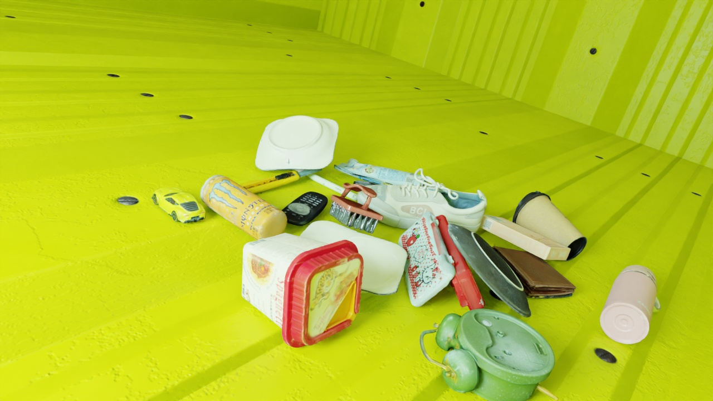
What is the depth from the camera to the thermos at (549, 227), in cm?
101.5
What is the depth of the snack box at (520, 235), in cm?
96.7
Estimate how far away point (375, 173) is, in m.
1.065
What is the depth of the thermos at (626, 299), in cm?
82.6
